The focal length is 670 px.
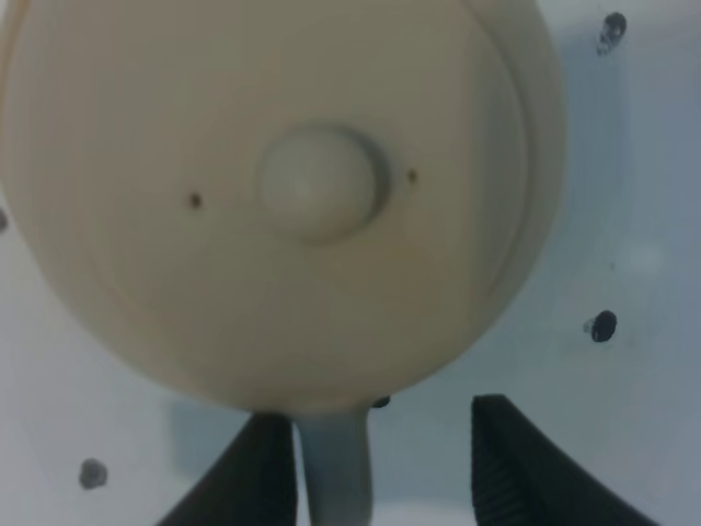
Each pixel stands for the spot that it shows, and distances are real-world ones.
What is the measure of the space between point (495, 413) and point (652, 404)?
0.316 ft

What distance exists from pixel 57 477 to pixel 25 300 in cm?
4.5

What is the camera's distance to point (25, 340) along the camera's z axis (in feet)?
0.491

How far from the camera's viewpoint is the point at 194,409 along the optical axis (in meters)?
0.161

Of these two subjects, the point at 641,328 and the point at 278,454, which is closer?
the point at 278,454

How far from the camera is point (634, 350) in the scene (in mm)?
176

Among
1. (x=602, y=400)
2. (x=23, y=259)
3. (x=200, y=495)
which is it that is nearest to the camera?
(x=200, y=495)

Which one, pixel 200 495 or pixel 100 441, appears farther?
pixel 100 441

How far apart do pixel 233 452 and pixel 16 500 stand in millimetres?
93

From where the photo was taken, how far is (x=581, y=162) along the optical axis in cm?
15.8

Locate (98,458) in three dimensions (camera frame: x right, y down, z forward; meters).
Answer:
(-0.061, 0.046, 0.161)

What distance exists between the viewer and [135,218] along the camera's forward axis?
0.106 metres

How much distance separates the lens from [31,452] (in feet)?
0.517

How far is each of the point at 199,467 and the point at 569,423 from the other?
0.318ft

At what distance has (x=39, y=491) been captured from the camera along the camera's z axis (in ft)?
0.528

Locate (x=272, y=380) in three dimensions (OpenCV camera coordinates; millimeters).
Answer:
(-14, 19, 112)

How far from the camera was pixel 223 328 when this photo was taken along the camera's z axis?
0.359ft
